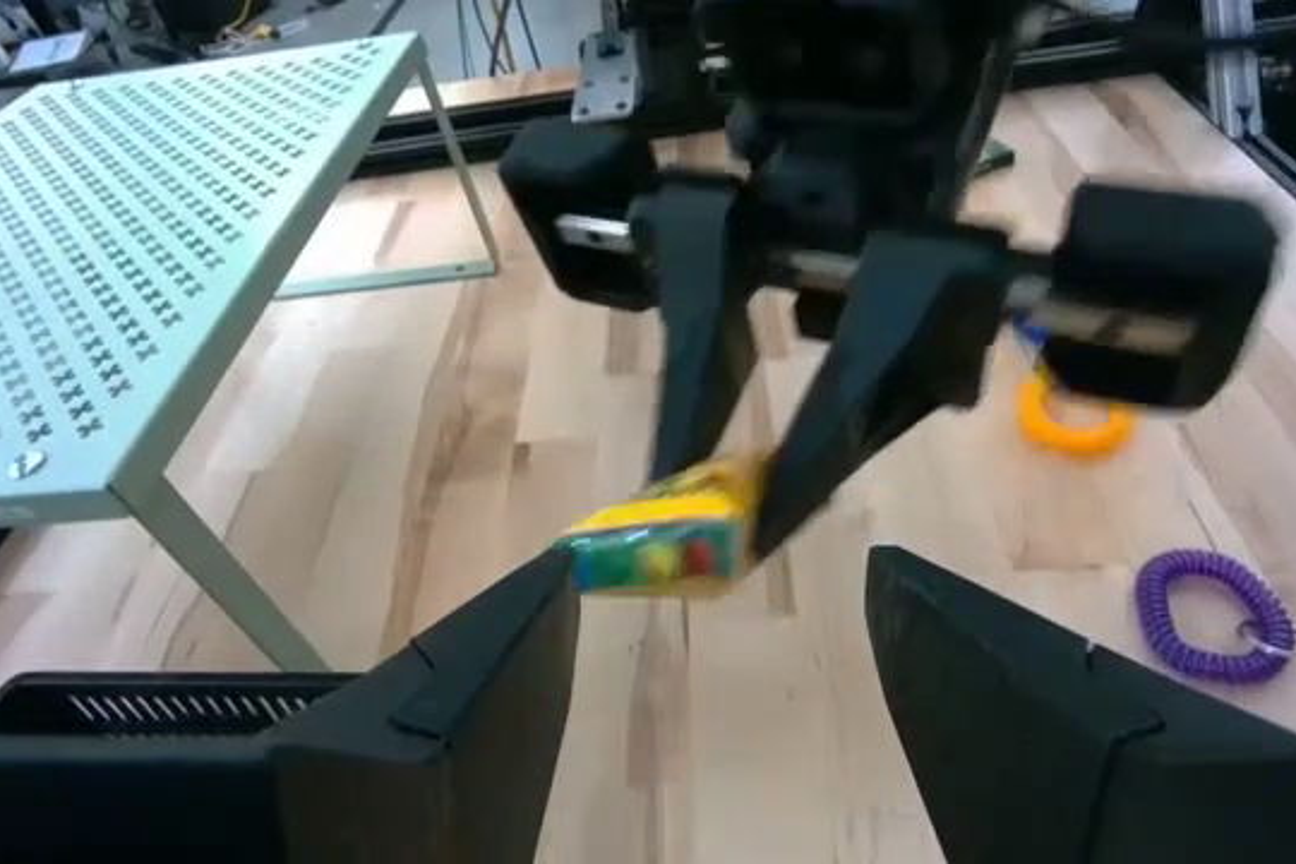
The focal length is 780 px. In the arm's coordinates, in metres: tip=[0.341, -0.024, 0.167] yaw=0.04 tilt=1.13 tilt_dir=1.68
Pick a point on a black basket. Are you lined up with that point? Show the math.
Black basket: pixel (49, 704)
Where the gripper would land, going straight down: below the image
Offset right in the image: about -0.252 m
Offset up in the image: about 0.061 m
Image right, in the arm's axes = (cos(yaw), sin(yaw)) = (cos(0.04), sin(0.04)) = (0.999, 0.040)
Image up, in the arm's axes = (-sin(yaw), cos(yaw)) = (-0.040, 0.999)
Move = offset right * image right + offset up * image up = -0.252 * (0.999, 0.040) + 0.061 * (-0.040, 0.999) = (-0.254, 0.051) m
Goal = tip + move = (0.341, -0.024) + (-0.254, 0.051) = (0.087, 0.027) m
Length of the move = sqrt((-0.254)^2 + 0.051^2) = 0.259 m
Lined up (within 0.02 m)? 0.259 >= 0.02, so no
